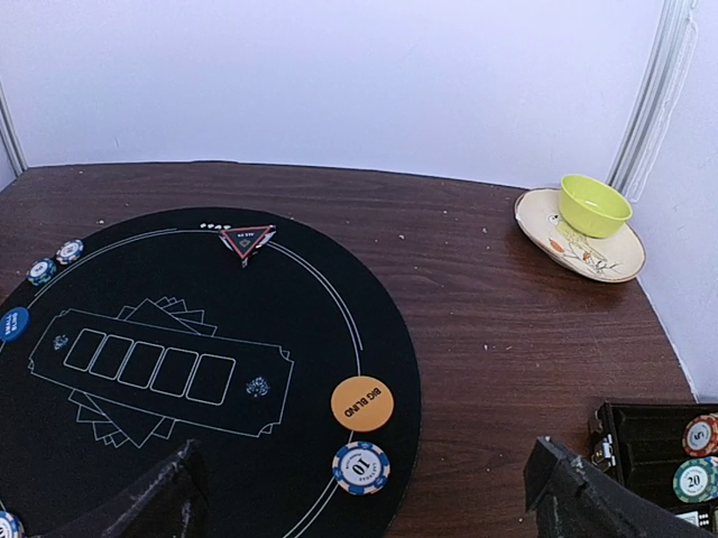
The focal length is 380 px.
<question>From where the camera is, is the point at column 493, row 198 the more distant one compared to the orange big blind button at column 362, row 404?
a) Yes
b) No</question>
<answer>a</answer>
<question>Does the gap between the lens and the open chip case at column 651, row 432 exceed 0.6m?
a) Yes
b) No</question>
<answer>b</answer>
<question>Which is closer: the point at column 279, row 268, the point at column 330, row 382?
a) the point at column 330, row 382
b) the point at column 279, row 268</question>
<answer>a</answer>
